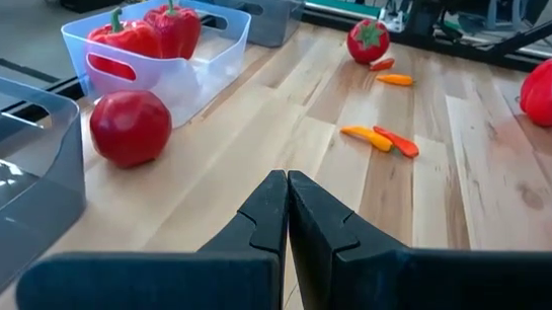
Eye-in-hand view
Prompt: Tallying items from right to left across the image, does the red pepper near (551, 90) get tallied before the round red tomato near (369, 36)?
Response: Yes

Prompt: After rotating the photo 90 degrees counterclockwise, is the red pepper near (551, 90) lower or higher than the round red tomato near (369, 36)?
Response: Higher

Prompt: With y measured upward from the image's bottom edge, which of the red pepper near (551, 90) or the round red tomato near (369, 36) comes first when sorting by y descending?
Response: The round red tomato

